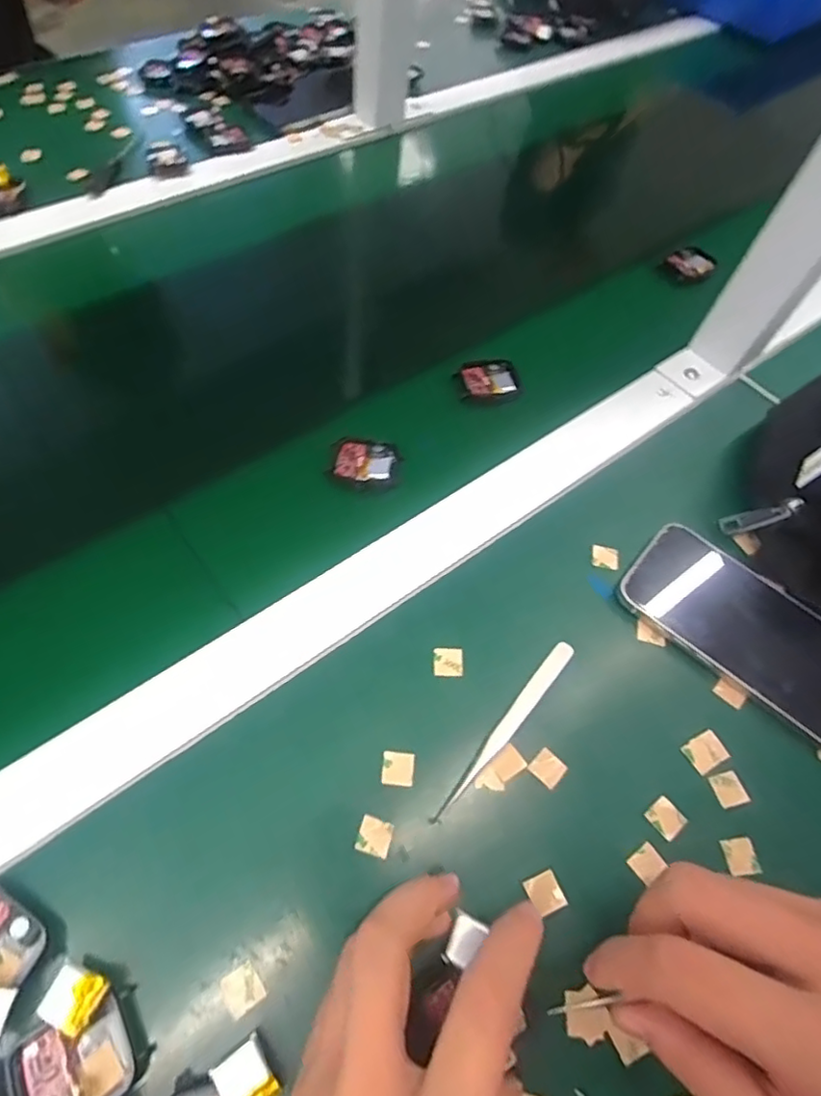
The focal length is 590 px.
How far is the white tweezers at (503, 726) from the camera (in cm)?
30.4
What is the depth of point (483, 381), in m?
0.430
